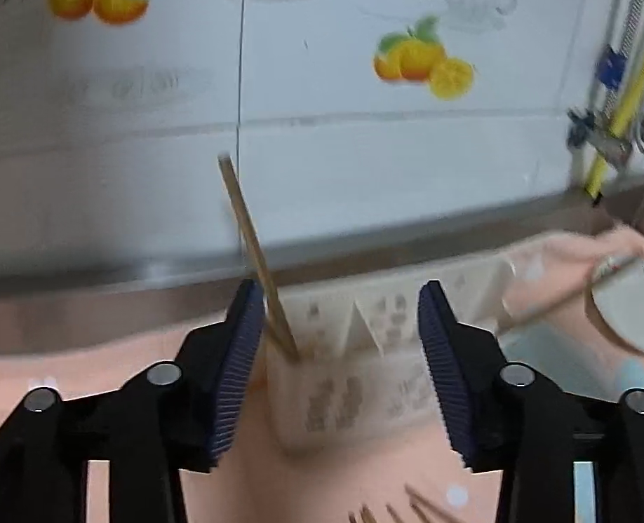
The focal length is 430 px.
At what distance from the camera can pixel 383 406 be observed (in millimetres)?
304

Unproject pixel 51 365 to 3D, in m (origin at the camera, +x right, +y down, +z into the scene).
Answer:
(-0.235, 0.102, 0.320)

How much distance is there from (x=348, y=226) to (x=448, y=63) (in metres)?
0.17

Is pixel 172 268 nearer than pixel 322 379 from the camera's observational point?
No

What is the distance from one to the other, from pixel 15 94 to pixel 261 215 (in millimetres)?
209

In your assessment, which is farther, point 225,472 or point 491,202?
point 491,202

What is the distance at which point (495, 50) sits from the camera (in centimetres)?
31.6

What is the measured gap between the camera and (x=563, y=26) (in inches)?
12.70

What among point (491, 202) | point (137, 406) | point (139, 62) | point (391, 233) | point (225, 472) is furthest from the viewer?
point (491, 202)

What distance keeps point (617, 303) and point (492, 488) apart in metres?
0.32

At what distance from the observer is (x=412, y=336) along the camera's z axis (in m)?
0.36

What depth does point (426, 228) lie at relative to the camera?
40.7cm

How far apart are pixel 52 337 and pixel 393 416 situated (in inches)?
11.14

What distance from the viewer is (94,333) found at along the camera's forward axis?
1.057ft

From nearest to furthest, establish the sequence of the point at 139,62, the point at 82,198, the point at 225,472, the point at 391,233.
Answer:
the point at 139,62
the point at 82,198
the point at 225,472
the point at 391,233

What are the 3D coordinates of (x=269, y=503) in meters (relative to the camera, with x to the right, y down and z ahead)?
(-0.041, 0.191, 0.298)

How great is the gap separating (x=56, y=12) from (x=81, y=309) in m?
0.22

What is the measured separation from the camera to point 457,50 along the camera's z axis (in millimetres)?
305

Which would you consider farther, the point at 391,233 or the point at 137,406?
the point at 391,233

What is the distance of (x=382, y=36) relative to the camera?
0.28m

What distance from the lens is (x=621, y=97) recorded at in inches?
16.22

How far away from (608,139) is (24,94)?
1.734 ft

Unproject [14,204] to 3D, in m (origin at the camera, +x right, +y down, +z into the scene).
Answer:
(-0.226, -0.030, 0.257)
